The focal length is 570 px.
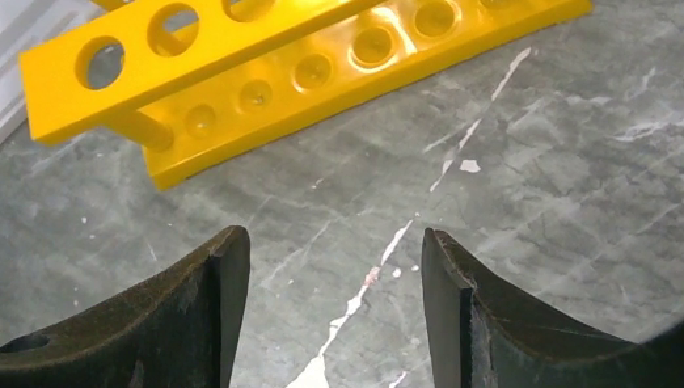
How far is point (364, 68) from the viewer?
271mm

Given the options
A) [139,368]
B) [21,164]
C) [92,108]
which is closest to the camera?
[139,368]

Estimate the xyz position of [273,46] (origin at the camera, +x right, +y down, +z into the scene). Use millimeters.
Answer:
(-25, -54, 207)

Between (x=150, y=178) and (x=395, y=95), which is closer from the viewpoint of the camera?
(x=395, y=95)

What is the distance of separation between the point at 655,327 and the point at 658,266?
2.5 centimetres

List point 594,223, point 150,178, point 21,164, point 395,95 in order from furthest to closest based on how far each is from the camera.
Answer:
1. point 21,164
2. point 150,178
3. point 395,95
4. point 594,223

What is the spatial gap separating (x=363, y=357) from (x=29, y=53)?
7.53 inches

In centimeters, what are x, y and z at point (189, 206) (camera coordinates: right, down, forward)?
(-7.9, 0.6, 29.9)

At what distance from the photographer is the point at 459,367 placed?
101 millimetres

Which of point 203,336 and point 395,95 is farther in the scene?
point 395,95

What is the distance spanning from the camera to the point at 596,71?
257mm

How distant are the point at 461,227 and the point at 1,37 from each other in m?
0.28

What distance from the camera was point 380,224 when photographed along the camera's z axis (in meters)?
0.27

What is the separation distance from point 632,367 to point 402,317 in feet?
0.72

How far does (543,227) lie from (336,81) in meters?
0.12

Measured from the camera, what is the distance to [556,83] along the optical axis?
0.856 feet

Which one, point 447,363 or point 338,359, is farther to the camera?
point 338,359

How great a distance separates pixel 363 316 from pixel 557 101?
0.441 ft

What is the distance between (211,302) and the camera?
0.13 m

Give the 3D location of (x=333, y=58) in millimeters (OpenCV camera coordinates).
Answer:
(-4, -66, 276)

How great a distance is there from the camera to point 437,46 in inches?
10.37

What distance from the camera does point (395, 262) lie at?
26.7 centimetres

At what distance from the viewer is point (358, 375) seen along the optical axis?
0.862ft
